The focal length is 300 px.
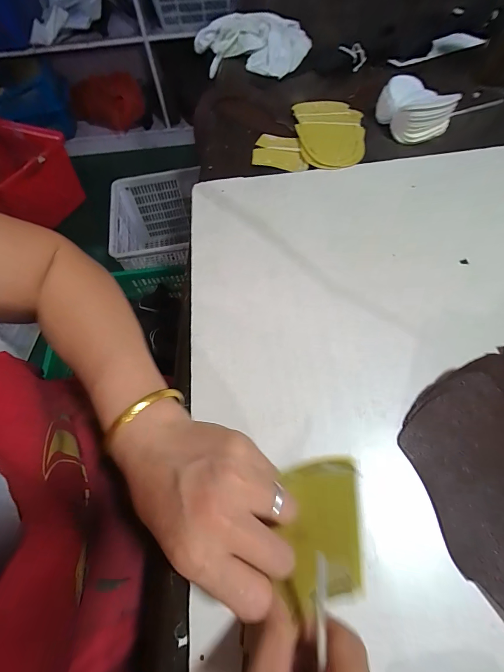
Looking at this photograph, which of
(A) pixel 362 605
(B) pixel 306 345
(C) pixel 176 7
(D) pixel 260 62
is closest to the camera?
(A) pixel 362 605

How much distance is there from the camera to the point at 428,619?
200mm

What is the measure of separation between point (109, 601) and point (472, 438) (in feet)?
1.07

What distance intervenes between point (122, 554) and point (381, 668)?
215mm

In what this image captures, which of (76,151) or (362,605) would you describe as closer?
(362,605)

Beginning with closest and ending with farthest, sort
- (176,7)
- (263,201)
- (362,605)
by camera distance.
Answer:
(362,605) < (263,201) < (176,7)

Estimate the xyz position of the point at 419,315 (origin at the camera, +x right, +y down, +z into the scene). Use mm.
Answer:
(175, -22, 317)

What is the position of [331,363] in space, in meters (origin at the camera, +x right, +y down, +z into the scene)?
(0.078, 0.027, 0.297)

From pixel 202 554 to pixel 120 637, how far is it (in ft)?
0.66

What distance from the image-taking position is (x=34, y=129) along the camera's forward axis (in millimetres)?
1483

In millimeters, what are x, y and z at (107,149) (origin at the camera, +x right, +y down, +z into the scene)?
(-893, -1152, 1880)

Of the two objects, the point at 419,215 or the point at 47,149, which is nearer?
the point at 419,215

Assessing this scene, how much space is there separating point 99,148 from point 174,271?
1484mm

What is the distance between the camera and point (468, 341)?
296mm

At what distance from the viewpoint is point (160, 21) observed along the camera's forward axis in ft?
5.04

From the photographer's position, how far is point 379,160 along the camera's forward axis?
444mm

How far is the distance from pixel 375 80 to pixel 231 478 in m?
0.71

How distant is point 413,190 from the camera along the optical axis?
1.343 feet

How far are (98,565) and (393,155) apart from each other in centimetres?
60.2

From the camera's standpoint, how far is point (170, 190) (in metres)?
1.27

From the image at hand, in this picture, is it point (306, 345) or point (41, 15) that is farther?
point (41, 15)

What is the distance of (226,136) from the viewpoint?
0.53 m

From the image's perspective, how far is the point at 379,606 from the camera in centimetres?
20.4
